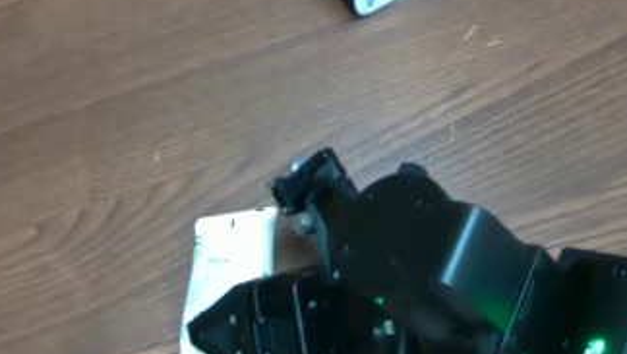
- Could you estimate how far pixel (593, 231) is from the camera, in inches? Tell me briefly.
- Pixel (593, 231) appears at a camera distance of 19.3 inches.
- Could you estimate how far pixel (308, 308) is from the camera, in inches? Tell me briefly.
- Pixel (308, 308) appears at a camera distance of 13.5 inches.
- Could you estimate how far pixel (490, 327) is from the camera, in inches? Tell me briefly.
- Pixel (490, 327) appears at a camera distance of 10.2 inches.
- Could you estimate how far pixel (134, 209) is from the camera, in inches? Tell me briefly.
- Pixel (134, 209) appears at a camera distance of 19.9 inches.
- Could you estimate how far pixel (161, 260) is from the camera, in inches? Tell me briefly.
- Pixel (161, 260) appears at a camera distance of 19.3 inches.
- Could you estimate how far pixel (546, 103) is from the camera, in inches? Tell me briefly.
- Pixel (546, 103) appears at a camera distance of 20.9 inches.
